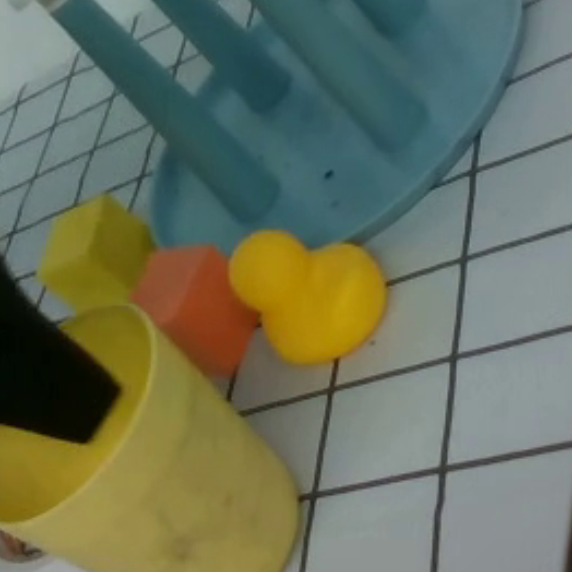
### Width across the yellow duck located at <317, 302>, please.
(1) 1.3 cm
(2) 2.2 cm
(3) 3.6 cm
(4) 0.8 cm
(3)

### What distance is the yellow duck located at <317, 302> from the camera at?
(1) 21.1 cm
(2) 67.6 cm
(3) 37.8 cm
(3)

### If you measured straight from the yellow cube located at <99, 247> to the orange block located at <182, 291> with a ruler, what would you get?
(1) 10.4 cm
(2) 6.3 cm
(2)

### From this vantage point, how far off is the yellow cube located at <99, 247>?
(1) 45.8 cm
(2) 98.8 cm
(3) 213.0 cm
(1)

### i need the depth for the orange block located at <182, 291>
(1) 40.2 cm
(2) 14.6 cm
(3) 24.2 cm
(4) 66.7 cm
(1)

